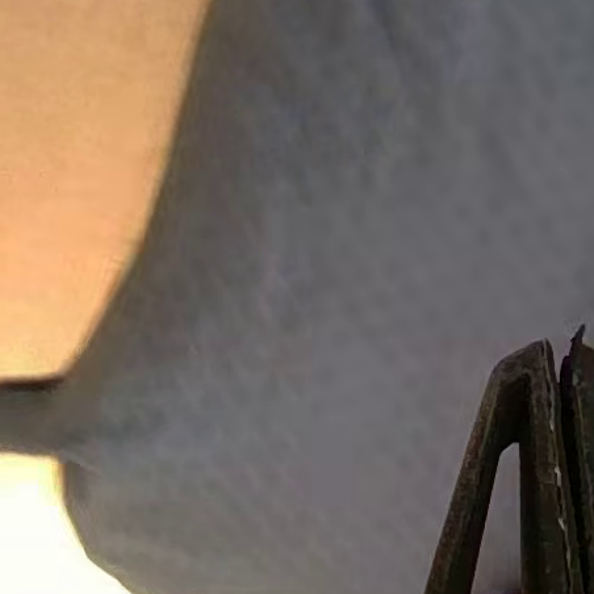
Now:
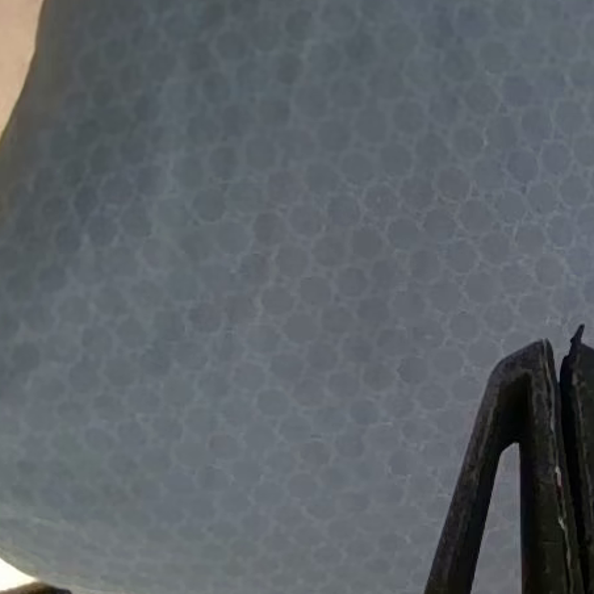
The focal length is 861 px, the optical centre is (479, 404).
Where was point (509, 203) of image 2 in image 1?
[553, 279]
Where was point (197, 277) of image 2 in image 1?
[294, 349]
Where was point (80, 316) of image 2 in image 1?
[201, 382]
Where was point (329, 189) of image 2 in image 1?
[401, 273]
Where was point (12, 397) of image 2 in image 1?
[146, 450]
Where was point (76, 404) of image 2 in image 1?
[197, 455]
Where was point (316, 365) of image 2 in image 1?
[392, 420]
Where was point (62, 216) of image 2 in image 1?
[187, 301]
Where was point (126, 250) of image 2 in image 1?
[238, 328]
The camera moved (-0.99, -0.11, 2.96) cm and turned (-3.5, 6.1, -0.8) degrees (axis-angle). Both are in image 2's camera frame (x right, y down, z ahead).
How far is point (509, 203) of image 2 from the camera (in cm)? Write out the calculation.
Match in image 1: (553, 279)
Lens distortion: small
With the camera's turn undone = (553, 279) rotated by (3.5, -6.1, 0.8) degrees = (464, 226)
Disparity in x = 464 - 509 = -45 px
Pixels from centre = 464 - 479 = -15 px
Depth = (focal length * move right - pixels from centre * move ahead) / disparity = (861 * (-0.99) - (-15) * 2.96) / (-45) = (-852.39 - (-44.4)) / (-45) = -807.99 / (-45) = 18.0 cm
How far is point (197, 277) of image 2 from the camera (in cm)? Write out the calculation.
Match in image 1: (294, 349)
Lens distortion: small
With the camera's turn undone = (294, 349) rotated by (3.5, -6.1, 0.8) degrees = (195, 290)
Disparity in y = 290 - 277 = 13 px
Pixels from centre = 290 - 404 = -114 px
Depth = (focal length * move down - pixels from centre * move ahead) / disparity = (861 * (-0.11) - (-114) * 2.96) / 13 = (-94.71 - (-337.44)) / 13 = 242.73 / 13 = 18.7 cm
